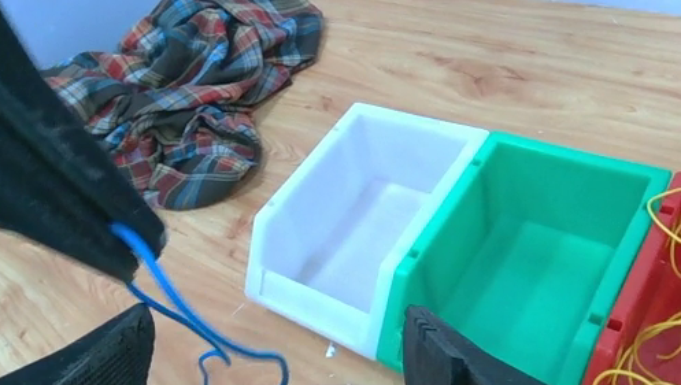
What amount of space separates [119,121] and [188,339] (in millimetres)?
260

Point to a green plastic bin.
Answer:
(536, 247)

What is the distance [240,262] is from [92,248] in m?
0.409

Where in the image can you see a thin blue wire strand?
[180,308]

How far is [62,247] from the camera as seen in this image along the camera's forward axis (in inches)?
4.37

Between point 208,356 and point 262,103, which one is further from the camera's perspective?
point 262,103

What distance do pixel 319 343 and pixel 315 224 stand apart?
102 mm

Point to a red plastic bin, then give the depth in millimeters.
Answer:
[633,302], 322 millimeters

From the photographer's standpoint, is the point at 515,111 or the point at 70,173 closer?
the point at 70,173

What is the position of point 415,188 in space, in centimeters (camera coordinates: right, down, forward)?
(6.6, -0.3, 52.7)

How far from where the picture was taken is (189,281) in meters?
0.513

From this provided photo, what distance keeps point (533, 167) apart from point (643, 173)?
0.070 m

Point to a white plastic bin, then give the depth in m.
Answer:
(358,213), 0.523 m

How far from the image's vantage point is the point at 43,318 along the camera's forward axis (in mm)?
523

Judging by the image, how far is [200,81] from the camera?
63.0 cm

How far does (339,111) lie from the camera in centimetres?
63.6

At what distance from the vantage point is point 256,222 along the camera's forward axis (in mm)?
436

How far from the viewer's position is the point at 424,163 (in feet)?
1.629

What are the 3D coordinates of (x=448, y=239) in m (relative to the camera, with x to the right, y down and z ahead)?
(0.073, 0.033, 0.407)

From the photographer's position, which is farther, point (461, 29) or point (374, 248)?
point (461, 29)

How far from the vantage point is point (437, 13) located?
0.722 metres

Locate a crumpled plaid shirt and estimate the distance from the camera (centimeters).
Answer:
(193,70), 64.2 centimeters
